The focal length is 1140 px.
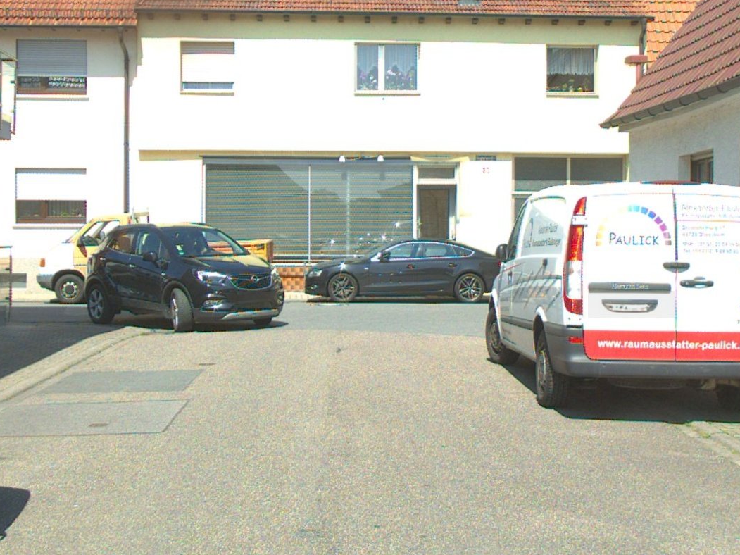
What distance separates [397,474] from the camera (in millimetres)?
7200

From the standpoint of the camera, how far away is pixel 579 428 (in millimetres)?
8905

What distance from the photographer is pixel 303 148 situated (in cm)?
2773

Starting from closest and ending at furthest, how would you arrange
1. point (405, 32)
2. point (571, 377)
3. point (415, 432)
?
point (415, 432) < point (571, 377) < point (405, 32)

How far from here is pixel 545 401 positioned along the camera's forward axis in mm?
10131

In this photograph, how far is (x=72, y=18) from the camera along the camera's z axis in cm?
2722

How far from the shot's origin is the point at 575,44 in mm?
27836

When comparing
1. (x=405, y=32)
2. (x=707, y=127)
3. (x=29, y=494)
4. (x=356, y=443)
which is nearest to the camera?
(x=29, y=494)

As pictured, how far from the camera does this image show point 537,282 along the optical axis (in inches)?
408

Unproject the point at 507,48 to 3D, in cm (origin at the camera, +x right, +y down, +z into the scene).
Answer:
(339, -538, 2779)

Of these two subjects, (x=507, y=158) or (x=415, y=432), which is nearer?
(x=415, y=432)

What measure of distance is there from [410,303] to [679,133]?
30.5ft

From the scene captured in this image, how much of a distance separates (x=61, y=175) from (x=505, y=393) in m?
19.6

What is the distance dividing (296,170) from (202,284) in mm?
10885

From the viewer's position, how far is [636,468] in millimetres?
7441

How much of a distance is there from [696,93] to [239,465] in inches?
340

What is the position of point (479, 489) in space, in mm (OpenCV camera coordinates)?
(651, 1197, 6803)

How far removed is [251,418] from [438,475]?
257 centimetres

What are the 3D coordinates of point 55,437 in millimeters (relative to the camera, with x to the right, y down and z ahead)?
(-2366, 1141, 8614)

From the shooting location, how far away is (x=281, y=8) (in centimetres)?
2754

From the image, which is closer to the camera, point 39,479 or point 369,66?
point 39,479

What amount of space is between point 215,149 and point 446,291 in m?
6.82

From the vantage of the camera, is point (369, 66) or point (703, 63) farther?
point (369, 66)
